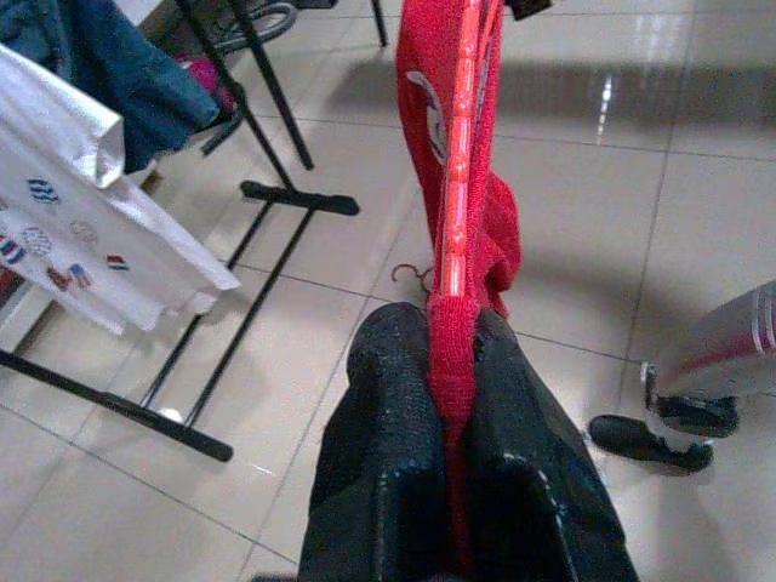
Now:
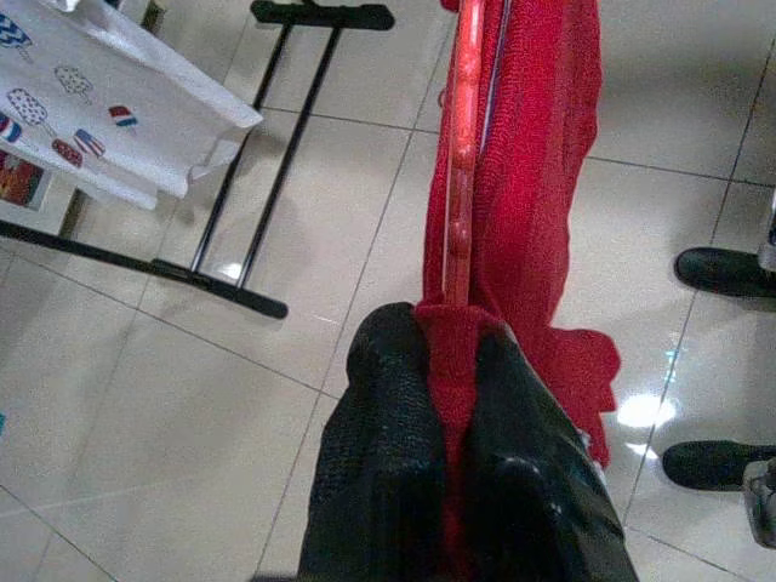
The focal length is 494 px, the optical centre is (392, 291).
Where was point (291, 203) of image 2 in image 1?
[248, 353]
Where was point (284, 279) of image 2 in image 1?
[232, 423]
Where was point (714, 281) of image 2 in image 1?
[620, 446]
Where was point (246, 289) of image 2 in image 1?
[194, 429]
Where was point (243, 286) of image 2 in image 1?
[190, 426]
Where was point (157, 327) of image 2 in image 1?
[88, 464]
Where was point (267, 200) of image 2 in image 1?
[228, 346]
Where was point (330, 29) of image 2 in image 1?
[305, 210]
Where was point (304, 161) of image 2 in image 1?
[267, 316]
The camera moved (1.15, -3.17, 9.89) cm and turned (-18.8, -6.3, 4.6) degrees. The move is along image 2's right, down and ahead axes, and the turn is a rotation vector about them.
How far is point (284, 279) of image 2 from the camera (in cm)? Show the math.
In image 1: (232, 423)
Lens distortion: small
Corrected for the turn = (232, 423) rotated by (18.8, 6.3, -4.6) degrees = (299, 266)
Shift in x = 299 - 284 = 15 px
Pixels from centre = 299 - 392 = -93 px
Depth = (focal length * move right - pixels from centre * move ahead) / shift = (494 * 1.15 - (-93) * 9.89) / 15 = (568.1 - (-919.77)) / 15 = 1487.87 / 15 = 99.2 cm
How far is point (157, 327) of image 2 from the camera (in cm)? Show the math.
In image 1: (88, 464)
Lens distortion: small
Corrected for the turn = (88, 464) rotated by (18.8, 6.3, -4.6) degrees = (181, 310)
Shift in x = 181 - 157 = 24 px
Pixels from centre = 181 - 392 = -211 px
Depth = (focal length * move right - pixels from centre * move ahead) / shift = (494 * 1.15 - (-211) * 9.89) / 24 = (568.1 - (-2086.79)) / 24 = 2654.89 / 24 = 110.6 cm
